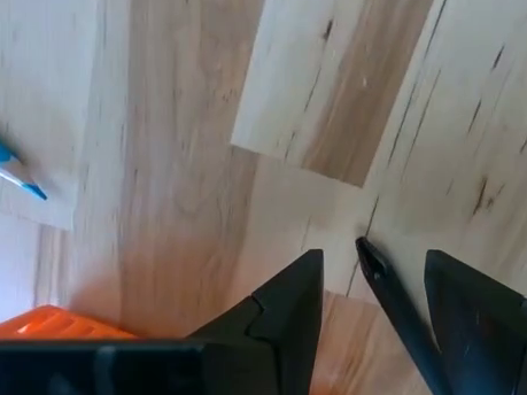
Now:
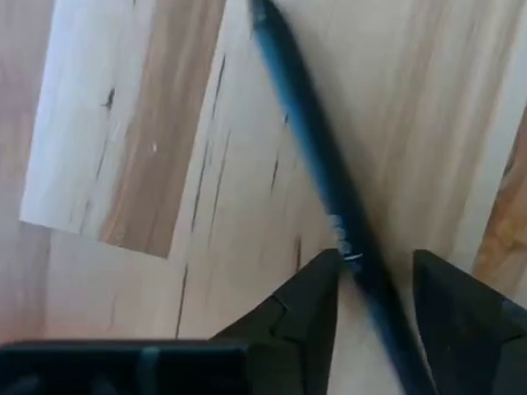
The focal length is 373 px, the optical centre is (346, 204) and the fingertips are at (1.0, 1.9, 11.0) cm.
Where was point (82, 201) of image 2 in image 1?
[289, 129]
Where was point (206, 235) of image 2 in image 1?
[400, 170]
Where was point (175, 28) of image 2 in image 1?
out of view
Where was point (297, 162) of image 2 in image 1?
[498, 105]
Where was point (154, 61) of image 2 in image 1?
out of view
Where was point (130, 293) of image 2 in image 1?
[323, 216]
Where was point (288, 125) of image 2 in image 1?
[496, 70]
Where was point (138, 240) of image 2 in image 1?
[337, 169]
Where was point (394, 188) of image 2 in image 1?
out of view
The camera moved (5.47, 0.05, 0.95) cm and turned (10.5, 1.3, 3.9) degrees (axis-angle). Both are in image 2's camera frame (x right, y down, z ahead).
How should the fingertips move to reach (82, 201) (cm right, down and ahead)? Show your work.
Same point in image 1: (289, 129)
Lens distortion: small
With the camera's turn undone = (289, 129) rotated by (-10.5, -1.3, -3.9) degrees = (279, 202)
Parallax in x = 279 - 82 = 197 px
Pixels from centre = 279 - 346 = -67 px
Depth = (focal length * move right - pixels from centre * move ahead) / parallax = (373 * 5.47 - (-67) * 0.95) / 197 = (2040.31 - (-63.65)) / 197 = 2103.96 / 197 = 10.7 cm
Right of the camera = (x - centre x) * depth / focal length = (82 - 346) * 10.7 / 373 = -7.6 cm
Down from the camera = (y - centre y) * depth / focal length = (201 - 204) * 10.7 / 373 = -0.1 cm
Offset = (right, down, depth) - fingertips = (-7.6, -0.1, 10.7) - (1.0, 1.9, 11.0) = (-8.6, -2.0, -0.3) cm
Between the fingers? no
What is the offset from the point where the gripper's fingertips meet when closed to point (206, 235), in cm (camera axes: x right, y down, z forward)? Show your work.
Same point in image 1: (400, 170)
Lens distortion: small
With the camera's turn undone = (400, 170) rotated by (-10.5, -1.3, -3.9) degrees = (391, 235)
Parallax in x = 391 - 206 = 185 px
Pixels from centre = 391 - 346 = 45 px
Depth = (focal length * move right - pixels from centre * move ahead) / parallax = (373 * 5.47 - 45 * 0.95) / 185 = (2040.31 - 42.75) / 185 = 1997.56 / 185 = 10.8 cm
Right of the camera = (x - centre x) * depth / focal length = (206 - 346) * 10.8 / 373 = -4.1 cm
Down from the camera = (y - centre y) * depth / focal length = (235 - 204) * 10.8 / 373 = 0.9 cm
Offset = (right, down, depth) - fingertips = (-4.1, 0.9, 10.8) - (1.0, 1.9, 11.0) = (-5.1, -1.0, -0.2) cm
Between the fingers? no
